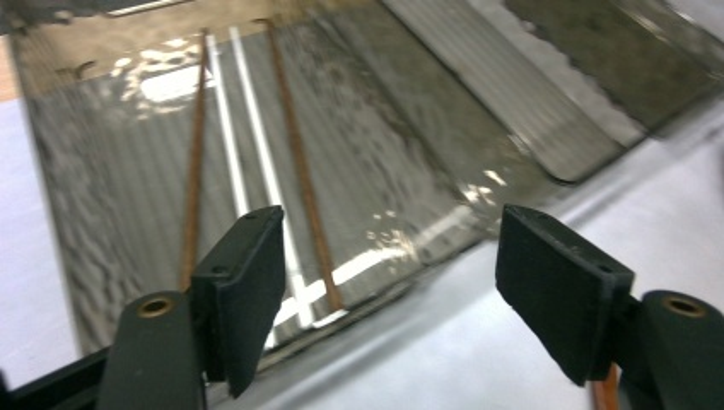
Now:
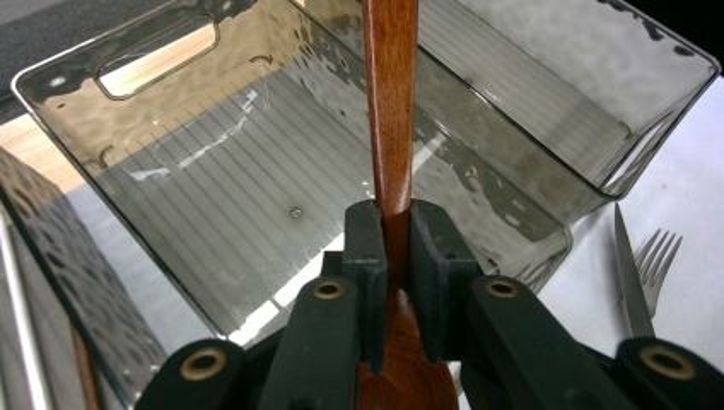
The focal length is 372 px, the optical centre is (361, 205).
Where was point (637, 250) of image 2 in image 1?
out of view
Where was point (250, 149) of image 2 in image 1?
[419, 28]
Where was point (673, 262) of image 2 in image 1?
out of view
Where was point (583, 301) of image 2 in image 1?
[698, 191]
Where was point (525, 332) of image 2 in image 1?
on the gripper
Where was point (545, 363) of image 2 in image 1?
on the gripper
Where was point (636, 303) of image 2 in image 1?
out of view
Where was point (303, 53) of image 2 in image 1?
out of view
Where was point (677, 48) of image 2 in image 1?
out of view
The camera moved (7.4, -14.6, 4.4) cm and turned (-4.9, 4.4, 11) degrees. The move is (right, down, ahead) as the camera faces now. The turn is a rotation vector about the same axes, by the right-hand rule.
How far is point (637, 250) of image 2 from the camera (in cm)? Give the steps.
Match in image 1: out of view, so can't triangulate
Depth by eye ≈ 27.0 cm
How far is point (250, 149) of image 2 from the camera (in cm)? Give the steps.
Match in image 1: (419, 28)
Lens distortion: small
With the camera's turn undone = (419, 28) rotated by (4.9, -4.4, -11) degrees = (353, -17)
Shift in y = -17 − 149 = -166 px
Pixels from centre = -17 − 205 = -222 px
Depth = (focal length × move down − pixels from centre × move ahead) ÷ shift = (372 × (-14.6) − (-222) × 4.4) ÷ (-166) = (-5431.2 − (-976.8)) ÷ (-166) = -4454.4 ÷ (-166) = 26.8 cm
